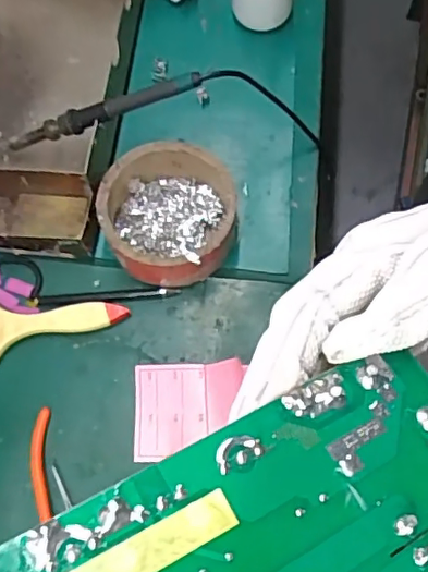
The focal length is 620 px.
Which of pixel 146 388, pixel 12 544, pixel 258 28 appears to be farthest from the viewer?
pixel 258 28

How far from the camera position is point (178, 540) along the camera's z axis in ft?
0.48

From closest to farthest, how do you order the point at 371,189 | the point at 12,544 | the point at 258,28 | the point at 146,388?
the point at 12,544 < the point at 146,388 < the point at 258,28 < the point at 371,189

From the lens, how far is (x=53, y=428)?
0.55 m

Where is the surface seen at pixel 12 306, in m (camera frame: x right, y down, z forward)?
(-0.190, 0.021, 0.593)

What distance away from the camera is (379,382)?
0.580ft

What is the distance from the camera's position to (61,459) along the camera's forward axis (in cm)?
53.6

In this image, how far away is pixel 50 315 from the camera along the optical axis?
0.57 metres

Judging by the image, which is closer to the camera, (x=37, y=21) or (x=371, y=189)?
(x=37, y=21)

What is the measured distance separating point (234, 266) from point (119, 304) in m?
0.12

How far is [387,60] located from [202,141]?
1.09 meters

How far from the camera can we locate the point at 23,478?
1.726ft

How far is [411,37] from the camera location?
1.60 meters

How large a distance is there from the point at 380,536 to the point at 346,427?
3.0 centimetres

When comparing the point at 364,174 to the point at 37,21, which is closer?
the point at 37,21

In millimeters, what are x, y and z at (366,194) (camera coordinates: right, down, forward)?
(374, -221, 1543)

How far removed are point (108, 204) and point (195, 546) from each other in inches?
17.96

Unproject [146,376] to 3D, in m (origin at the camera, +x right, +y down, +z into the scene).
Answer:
(-0.061, 0.082, 0.555)

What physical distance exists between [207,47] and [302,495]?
1.996 feet

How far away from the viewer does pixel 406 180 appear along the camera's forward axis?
1.41m

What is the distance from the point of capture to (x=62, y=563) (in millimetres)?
139

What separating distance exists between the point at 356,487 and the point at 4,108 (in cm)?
61.4
